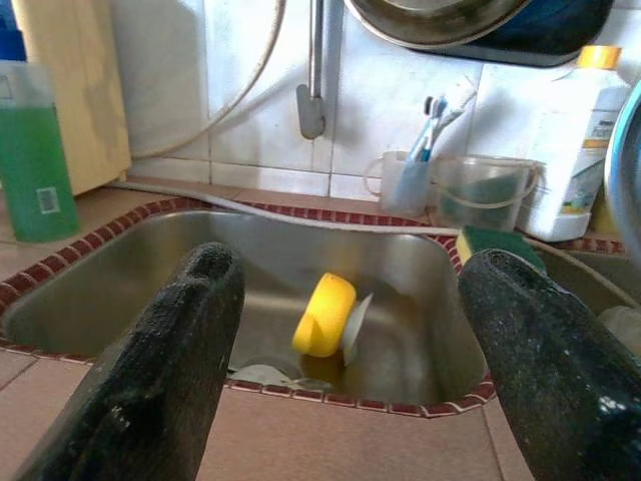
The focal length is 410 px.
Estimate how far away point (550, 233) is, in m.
0.497
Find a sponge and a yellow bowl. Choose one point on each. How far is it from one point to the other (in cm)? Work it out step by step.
Sponge: at (475, 239), depth ≈ 42.6 cm
Yellow bowl: at (322, 326), depth ≈ 46.3 cm
Gap in the image plane ≈ 18.9 cm
Depth gap = 46.3 − 42.6 = 3.7 cm
Distance = √(gap in the image plane² + depth gap²) = √(18.9² + 3.7²) = 19.3 cm
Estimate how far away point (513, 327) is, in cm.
8.0
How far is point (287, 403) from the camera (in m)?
0.238
